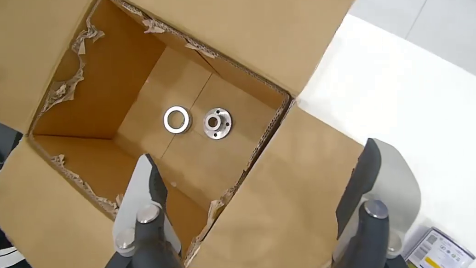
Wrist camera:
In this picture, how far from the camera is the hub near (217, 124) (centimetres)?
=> 40.3 cm
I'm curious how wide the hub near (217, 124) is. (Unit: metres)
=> 0.050 m
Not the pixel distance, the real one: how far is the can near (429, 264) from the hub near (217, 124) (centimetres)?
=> 38.3 cm
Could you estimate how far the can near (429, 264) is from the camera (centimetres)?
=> 29.4 cm
